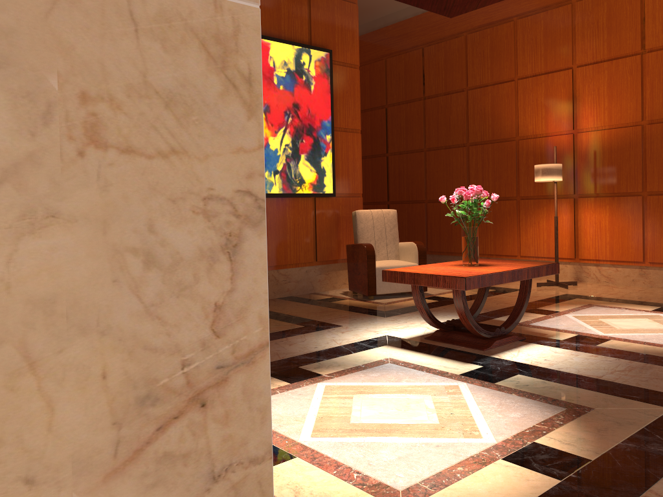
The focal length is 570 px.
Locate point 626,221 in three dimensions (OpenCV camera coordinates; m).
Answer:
(3.43, -0.05, 6.68)

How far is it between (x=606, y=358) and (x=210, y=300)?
3.60m

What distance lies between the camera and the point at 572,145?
7.13 m

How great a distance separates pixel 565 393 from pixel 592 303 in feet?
9.62

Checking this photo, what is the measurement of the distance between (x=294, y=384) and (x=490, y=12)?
659 centimetres

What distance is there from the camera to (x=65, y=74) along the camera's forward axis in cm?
49

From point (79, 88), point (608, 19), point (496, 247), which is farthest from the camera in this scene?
point (496, 247)

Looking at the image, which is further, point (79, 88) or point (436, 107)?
point (436, 107)

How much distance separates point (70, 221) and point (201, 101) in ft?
0.57

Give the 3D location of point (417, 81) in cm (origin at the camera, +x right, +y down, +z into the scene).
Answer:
(135, -225, 898)

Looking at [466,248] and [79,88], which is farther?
[466,248]

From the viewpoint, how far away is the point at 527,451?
7.43 ft

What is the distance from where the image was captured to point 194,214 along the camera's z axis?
570 mm

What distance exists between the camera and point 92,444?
1.66ft

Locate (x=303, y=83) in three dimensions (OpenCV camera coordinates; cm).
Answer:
(-32, -161, 652)

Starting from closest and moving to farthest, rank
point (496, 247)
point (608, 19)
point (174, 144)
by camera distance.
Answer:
point (174, 144), point (608, 19), point (496, 247)

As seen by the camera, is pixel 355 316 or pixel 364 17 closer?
pixel 355 316

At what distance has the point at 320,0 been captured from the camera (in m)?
6.76

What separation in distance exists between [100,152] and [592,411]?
9.06ft

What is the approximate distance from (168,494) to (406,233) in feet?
29.0

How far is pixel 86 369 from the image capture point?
1.65 feet

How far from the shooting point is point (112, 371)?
1.70 ft

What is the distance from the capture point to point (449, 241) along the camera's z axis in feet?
28.3
